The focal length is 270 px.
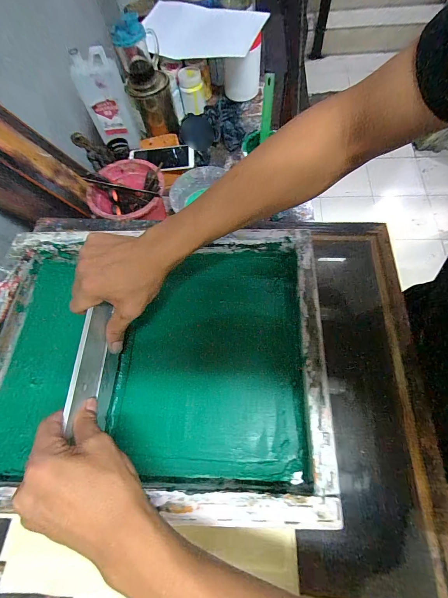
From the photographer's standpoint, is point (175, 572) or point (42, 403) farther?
point (42, 403)

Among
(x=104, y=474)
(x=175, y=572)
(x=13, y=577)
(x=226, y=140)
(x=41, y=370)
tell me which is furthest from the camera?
(x=226, y=140)

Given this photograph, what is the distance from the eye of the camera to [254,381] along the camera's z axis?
362 mm

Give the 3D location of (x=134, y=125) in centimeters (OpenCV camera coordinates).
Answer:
(-23.1, -44.6, 70.6)

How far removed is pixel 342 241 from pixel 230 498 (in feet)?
1.266

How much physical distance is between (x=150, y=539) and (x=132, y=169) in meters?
0.603

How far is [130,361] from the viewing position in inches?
14.42

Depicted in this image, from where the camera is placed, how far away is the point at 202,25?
780 mm

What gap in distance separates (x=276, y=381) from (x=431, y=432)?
0.606ft

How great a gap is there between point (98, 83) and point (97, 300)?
1.993 feet

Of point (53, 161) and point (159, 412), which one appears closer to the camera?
point (159, 412)

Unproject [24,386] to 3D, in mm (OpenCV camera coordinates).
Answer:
(-261, 114, 359)

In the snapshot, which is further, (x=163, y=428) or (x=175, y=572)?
(x=163, y=428)

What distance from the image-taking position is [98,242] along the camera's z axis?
30.2cm

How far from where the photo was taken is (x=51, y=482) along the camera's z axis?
0.200m

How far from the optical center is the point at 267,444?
1.058 ft

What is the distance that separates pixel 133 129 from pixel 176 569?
2.769ft

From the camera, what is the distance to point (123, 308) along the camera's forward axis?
30.6cm

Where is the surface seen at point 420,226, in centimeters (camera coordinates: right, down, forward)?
(106.6, -39.3, 148.6)

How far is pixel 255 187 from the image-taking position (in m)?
0.271

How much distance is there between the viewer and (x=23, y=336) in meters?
0.393

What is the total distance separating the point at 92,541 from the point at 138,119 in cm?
80.7

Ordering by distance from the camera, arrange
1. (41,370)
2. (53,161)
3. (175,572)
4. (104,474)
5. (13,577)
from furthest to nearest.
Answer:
(53,161) → (41,370) → (13,577) → (104,474) → (175,572)
